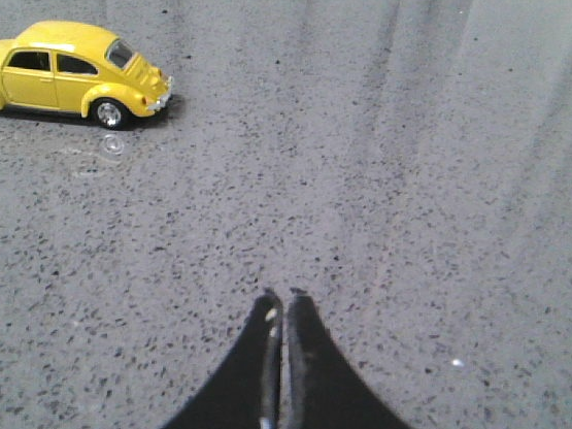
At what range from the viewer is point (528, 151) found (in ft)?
0.91

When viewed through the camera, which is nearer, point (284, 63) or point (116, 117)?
point (116, 117)

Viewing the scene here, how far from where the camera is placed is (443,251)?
207 millimetres

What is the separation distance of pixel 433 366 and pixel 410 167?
0.12m

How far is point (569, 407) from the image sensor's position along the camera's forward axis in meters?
0.16

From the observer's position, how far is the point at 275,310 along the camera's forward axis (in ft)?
0.34

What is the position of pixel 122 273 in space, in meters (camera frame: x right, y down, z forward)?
(-0.059, 0.021, 0.183)

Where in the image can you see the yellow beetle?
[62, 72]

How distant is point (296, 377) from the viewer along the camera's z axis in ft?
0.27

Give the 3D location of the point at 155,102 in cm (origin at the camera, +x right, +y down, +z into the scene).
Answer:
(-6.8, -5.8, 26.0)

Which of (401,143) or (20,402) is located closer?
(20,402)

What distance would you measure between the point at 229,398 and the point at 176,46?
1.053 feet

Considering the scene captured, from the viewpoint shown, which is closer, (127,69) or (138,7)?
(127,69)

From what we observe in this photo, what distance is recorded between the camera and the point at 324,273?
0.19m

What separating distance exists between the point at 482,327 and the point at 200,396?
131 mm

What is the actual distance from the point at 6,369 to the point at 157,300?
4.7 cm

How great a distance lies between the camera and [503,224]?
0.23m

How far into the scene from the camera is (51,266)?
18.3 centimetres
